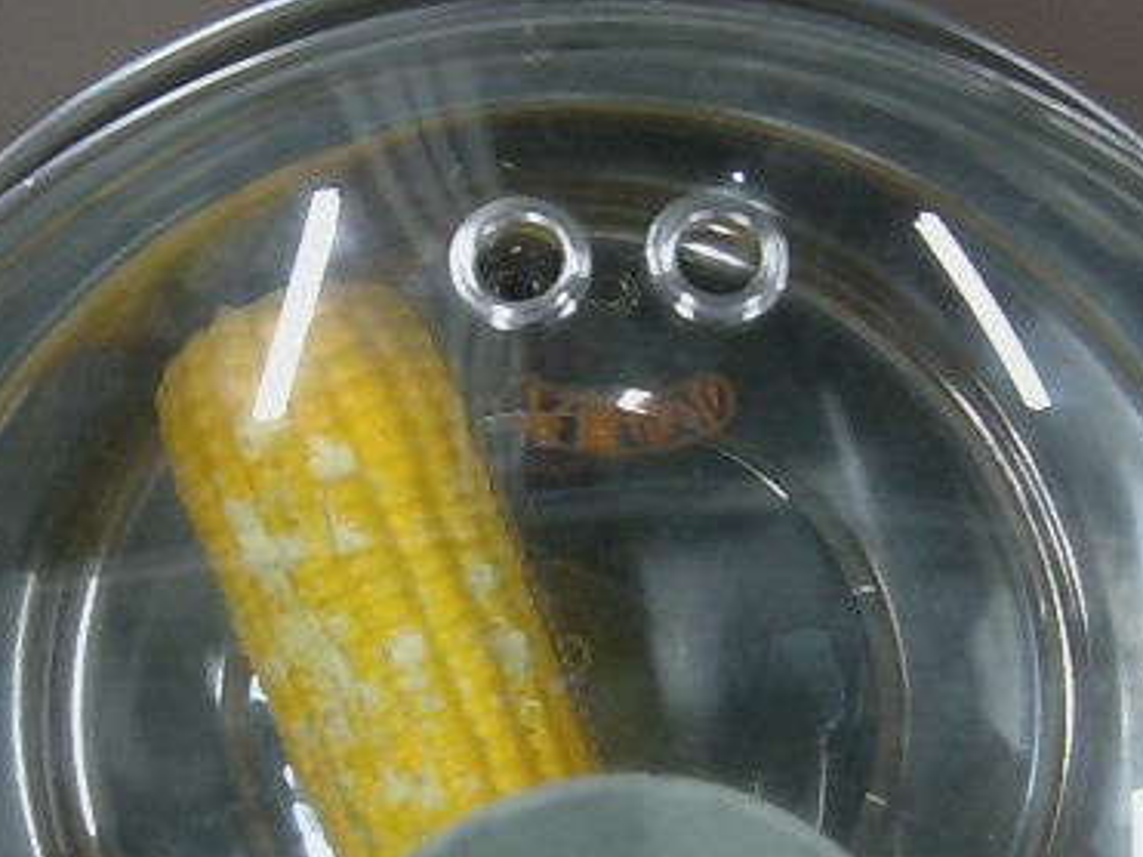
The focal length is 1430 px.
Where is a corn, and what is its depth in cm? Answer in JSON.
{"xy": [346, 516], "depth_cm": 22.3}
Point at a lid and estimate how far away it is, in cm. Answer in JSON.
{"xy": [700, 377], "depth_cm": 25.6}
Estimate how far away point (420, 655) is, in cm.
22.6
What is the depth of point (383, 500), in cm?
22.3
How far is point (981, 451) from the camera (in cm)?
24.4
